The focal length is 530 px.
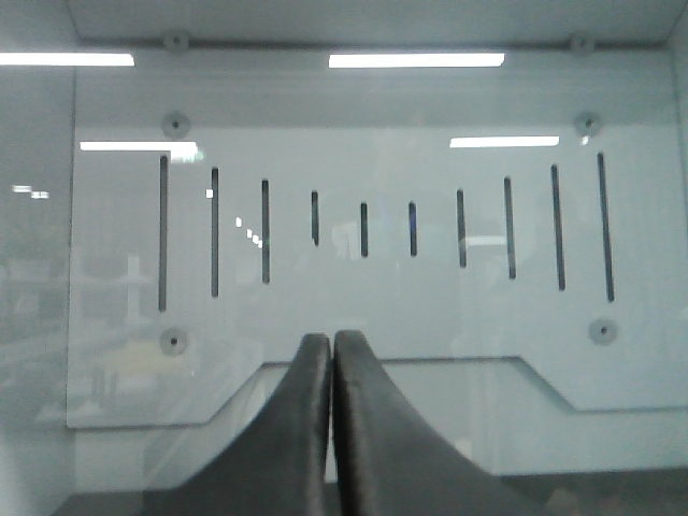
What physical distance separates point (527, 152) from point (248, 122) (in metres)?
0.575

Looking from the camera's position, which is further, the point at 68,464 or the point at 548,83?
the point at 548,83

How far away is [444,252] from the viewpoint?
107.1cm

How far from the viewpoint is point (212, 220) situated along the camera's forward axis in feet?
3.437

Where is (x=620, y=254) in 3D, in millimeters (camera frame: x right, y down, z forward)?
(594, 43, 1092)

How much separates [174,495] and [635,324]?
1214 mm

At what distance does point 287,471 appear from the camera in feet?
0.220

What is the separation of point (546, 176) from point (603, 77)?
0.833 ft

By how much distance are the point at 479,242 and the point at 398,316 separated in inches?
8.84

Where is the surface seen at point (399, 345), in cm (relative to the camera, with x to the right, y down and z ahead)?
(13.7, 22.3, 105.4)

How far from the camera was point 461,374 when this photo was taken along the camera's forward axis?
1.073 metres

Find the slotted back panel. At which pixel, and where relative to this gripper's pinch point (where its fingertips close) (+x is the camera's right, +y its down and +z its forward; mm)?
(366, 226), offset (72, -45, 945)

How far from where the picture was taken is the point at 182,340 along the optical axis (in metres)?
1.025

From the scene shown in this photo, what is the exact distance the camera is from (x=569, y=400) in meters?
1.070

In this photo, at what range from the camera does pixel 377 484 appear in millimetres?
63

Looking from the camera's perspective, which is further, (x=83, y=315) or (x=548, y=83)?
(x=548, y=83)

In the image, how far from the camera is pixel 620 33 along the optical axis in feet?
3.681
